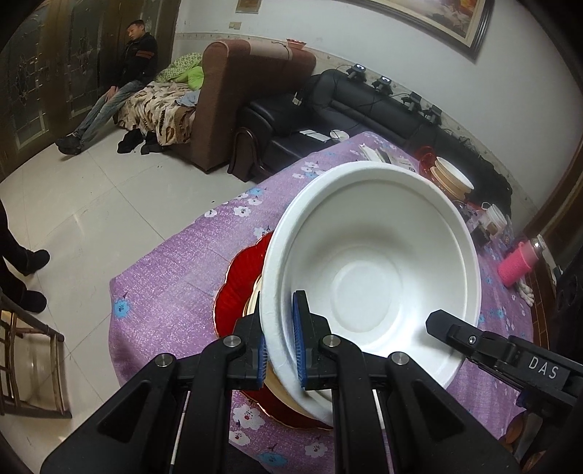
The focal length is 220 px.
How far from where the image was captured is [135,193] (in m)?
1.222

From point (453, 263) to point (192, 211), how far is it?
1.307m

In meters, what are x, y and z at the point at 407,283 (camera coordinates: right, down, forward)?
(0.096, 0.034, 0.149)

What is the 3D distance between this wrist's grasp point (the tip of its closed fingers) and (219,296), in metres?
0.063

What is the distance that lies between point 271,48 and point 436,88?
3.948 feet

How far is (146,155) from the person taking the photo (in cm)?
147.0

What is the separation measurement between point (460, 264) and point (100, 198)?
1.684 meters

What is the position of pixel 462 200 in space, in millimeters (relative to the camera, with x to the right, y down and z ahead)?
(518, -110, 475)

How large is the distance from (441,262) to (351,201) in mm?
84

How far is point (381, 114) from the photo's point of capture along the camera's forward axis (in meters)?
1.249

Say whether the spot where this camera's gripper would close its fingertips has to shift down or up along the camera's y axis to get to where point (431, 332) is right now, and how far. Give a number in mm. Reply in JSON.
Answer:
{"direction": "down", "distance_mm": 28}

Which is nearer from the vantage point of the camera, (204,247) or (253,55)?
(204,247)

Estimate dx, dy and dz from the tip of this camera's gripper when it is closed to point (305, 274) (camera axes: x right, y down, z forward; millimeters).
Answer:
(15, -14, 2)

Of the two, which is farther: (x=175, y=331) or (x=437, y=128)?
(x=437, y=128)

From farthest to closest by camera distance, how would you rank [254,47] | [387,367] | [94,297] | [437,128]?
[437,128] → [254,47] → [94,297] → [387,367]

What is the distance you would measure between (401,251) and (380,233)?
24 mm

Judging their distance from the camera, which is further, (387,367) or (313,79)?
(313,79)

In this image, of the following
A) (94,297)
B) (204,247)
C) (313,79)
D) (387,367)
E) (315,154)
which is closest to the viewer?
(387,367)

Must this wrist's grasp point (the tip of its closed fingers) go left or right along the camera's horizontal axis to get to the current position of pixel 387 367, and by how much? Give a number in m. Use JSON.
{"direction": "right", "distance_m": 0.038}

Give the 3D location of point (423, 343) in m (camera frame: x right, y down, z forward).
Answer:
(0.103, 0.075, 0.125)

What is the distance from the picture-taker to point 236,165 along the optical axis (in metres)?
1.479

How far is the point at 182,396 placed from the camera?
62 millimetres

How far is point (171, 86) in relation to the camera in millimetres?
1564

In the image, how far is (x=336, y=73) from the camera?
1.309m

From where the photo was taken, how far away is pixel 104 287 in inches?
32.44

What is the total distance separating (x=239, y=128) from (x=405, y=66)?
1.341m

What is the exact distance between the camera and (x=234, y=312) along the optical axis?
17.2cm
